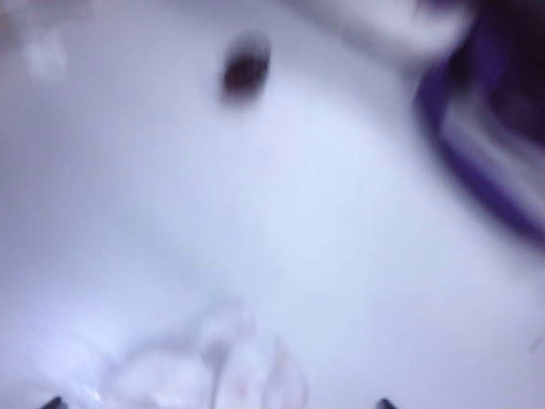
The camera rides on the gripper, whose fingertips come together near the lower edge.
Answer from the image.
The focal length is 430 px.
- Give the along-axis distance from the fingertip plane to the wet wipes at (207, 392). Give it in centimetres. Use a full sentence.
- The fingertips would come level with the wet wipes at (207, 392) after a forward move of 7.6 centimetres.
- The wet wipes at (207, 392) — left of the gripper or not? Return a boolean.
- true
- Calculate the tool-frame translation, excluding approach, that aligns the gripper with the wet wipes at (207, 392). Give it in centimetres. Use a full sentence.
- The gripper should go 1.7 centimetres to the left and 8.5 centimetres down.
